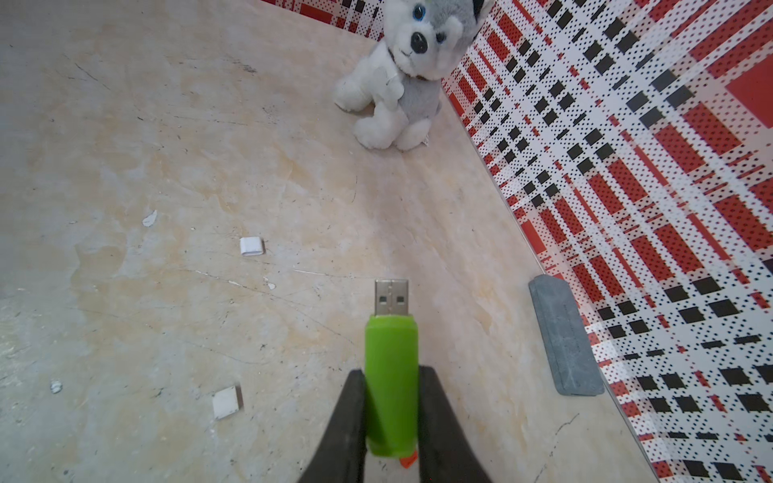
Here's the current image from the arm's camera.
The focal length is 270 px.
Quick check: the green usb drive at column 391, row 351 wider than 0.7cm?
Yes

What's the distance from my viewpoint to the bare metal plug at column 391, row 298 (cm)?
It's roughly 9.7cm from the lens.

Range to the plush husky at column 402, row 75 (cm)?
36.4cm, roughly.

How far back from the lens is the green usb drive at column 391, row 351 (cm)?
It's about 8.9cm away.

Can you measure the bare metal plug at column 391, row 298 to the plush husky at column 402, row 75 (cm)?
Somewhere around 34.9cm.

